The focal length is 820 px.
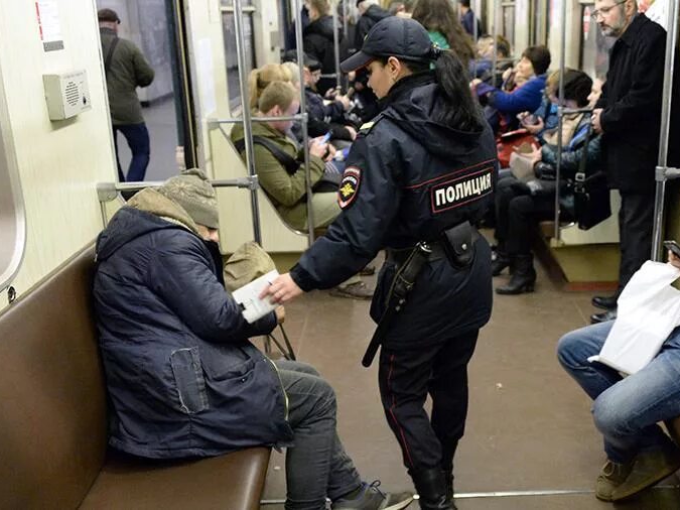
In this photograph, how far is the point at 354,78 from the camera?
23.3 feet

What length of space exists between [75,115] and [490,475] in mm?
1920

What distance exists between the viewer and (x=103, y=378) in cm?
240

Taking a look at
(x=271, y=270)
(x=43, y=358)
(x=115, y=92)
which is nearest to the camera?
(x=43, y=358)

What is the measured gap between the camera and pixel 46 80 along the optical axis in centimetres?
248

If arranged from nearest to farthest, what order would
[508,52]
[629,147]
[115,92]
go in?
[629,147] → [115,92] → [508,52]

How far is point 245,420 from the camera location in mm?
2324

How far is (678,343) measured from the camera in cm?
259

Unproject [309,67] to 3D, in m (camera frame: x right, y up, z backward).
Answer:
(-0.28, 1.73, -7.60)

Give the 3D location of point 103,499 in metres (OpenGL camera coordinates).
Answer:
(-0.62, -0.64, -2.18)

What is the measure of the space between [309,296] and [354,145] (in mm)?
2826

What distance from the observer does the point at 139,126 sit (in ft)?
21.9

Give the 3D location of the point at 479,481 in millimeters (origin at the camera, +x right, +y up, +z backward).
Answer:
(509, -827, -2999)

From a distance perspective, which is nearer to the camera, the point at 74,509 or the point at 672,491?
the point at 74,509

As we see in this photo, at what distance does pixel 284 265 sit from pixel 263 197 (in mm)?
514

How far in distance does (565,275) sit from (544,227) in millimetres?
329

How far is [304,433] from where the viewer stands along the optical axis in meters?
2.56

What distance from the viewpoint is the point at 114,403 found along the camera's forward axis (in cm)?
240

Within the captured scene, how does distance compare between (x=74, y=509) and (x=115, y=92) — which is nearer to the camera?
(x=74, y=509)

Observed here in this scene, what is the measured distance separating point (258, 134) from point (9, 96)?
2700 millimetres

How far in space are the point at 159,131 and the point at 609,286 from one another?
8389mm

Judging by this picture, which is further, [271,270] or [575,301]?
[575,301]

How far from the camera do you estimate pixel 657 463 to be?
8.79 ft
